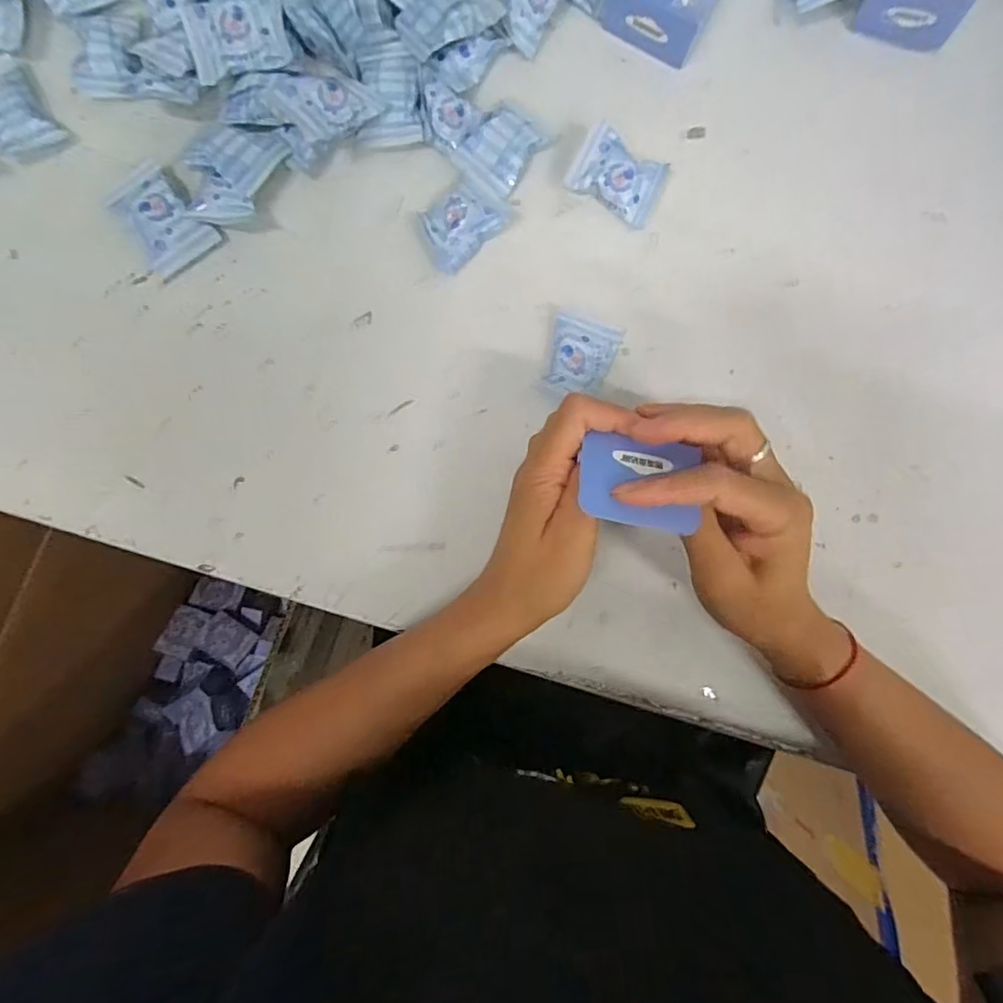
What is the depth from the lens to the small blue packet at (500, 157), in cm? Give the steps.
Edges: (528, 116), (475, 181)
Real size parallel to the image plane: about 5.3 cm
Apparent size = sqrt((528 - 475)^2 + (181 - 116)^2) = 84 px
Focal length: about 570 px
Depth = focal length * real size / apparent size = 570 * 5.3 / 84 = 36.0 cm
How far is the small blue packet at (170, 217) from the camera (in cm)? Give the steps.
Edges: (130, 179), (193, 265)
Real size parallel to the image plane: about 6.7 cm
Apparent size = sqrt((193 - 130)^2 + (265 - 179)^2) = 107 px
Depth = focal length * real size / apparent size = 570 * 6.7 / 107 = 35.7 cm
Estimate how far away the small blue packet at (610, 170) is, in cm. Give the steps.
Edges: (578, 152), (658, 199)
Real size parallel to the image plane: about 5.9 cm
Apparent size = sqrt((658 - 578)^2 + (199 - 152)^2) = 93 px
Depth = focal length * real size / apparent size = 570 * 5.9 / 93 = 36.2 cm
